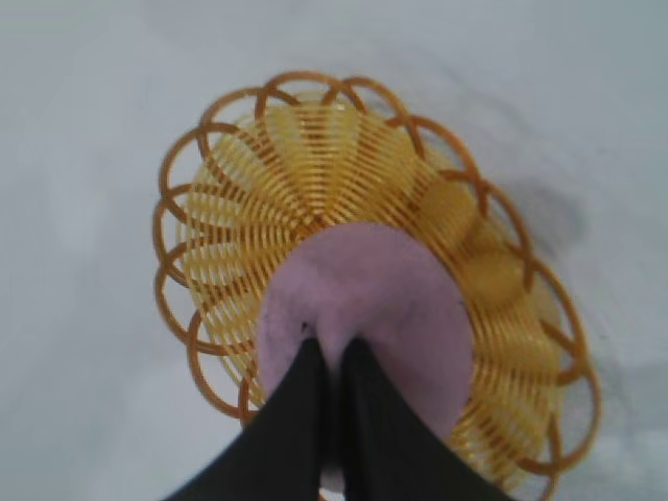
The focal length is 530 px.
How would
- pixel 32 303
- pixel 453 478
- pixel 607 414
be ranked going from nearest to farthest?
1. pixel 453 478
2. pixel 607 414
3. pixel 32 303

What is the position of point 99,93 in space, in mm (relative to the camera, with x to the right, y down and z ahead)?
(-112, -69, 252)

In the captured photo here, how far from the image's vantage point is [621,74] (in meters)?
0.196

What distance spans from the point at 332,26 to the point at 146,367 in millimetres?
171

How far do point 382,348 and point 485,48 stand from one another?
0.460 ft

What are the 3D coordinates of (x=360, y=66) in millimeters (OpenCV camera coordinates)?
(9, -71, 218)

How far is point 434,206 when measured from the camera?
194mm

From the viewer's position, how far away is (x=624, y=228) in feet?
0.628

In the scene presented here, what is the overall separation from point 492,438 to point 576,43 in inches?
5.76

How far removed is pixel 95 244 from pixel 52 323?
0.044m

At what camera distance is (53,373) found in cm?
25.7

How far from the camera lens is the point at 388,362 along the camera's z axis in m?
0.117

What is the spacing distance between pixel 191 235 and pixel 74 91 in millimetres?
117

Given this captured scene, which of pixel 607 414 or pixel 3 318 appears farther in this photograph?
pixel 3 318

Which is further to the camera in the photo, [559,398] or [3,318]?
[3,318]

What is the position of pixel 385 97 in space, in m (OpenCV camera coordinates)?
(0.019, -0.057, 0.214)

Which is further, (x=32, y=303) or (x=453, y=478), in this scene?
(x=32, y=303)

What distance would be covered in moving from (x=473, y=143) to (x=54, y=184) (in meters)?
0.197

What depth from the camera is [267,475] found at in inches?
2.76

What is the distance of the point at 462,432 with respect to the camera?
188mm

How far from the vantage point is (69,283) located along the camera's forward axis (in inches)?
10.10

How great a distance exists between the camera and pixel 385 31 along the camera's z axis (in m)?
0.216

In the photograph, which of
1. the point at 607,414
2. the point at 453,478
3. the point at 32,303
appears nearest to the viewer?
the point at 453,478
